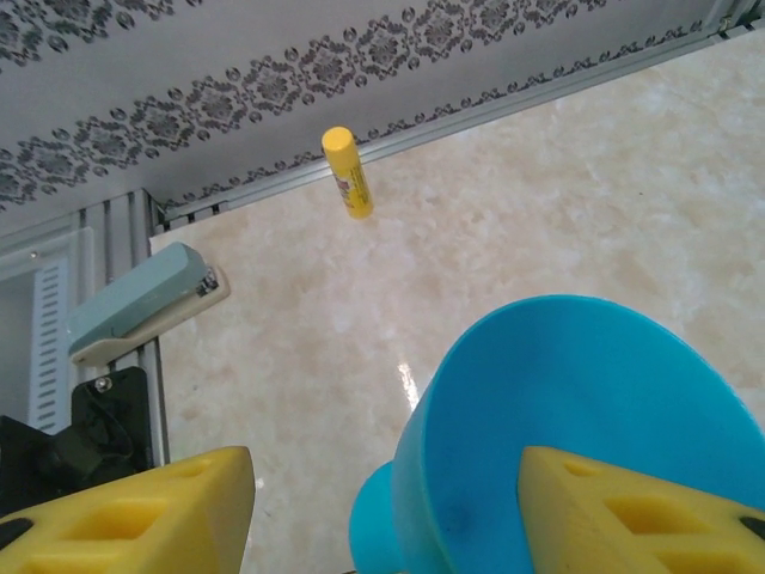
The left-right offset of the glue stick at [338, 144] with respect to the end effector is 0.036 meters left.
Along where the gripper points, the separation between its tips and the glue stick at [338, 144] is 0.335 meters.
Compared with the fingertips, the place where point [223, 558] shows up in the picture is lower.
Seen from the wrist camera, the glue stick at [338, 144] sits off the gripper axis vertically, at 0.013 meters up.
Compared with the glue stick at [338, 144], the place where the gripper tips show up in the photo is lower.
